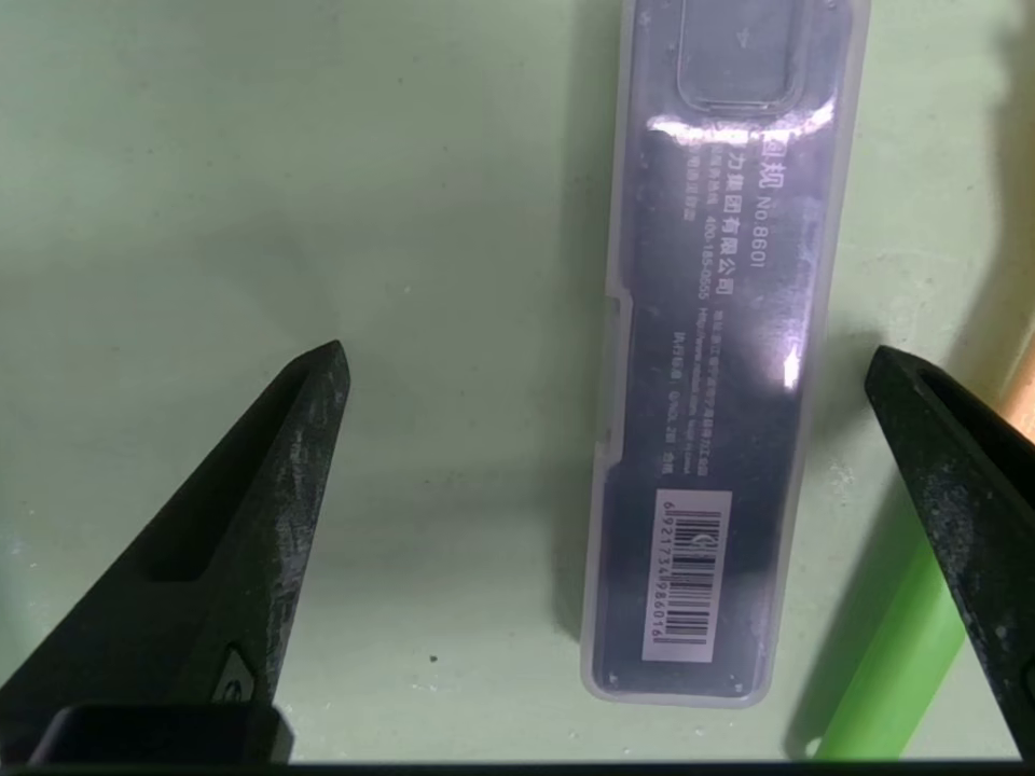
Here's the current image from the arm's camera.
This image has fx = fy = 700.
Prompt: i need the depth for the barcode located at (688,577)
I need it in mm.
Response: Roughly 124mm.

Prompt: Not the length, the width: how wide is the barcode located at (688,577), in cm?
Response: Roughly 1.3cm.

